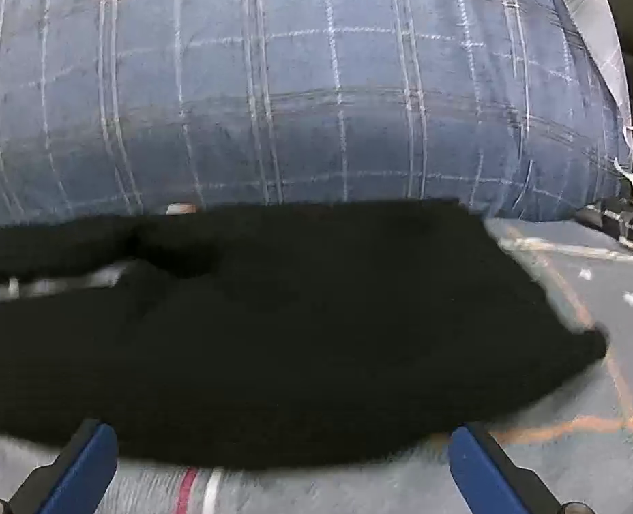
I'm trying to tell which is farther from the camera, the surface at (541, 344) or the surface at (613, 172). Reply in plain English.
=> The surface at (613, 172) is the farther one.
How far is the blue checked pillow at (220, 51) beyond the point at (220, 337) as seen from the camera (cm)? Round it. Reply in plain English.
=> Depth difference is 17cm.
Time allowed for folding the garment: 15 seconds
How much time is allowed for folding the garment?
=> 15 seconds
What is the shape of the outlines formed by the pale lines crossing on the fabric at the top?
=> Rectangles
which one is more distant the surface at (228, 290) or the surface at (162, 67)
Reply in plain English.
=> The surface at (162, 67).
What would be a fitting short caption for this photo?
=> Gripper above clothing on a bed
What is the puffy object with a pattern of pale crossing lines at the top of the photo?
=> A pillow
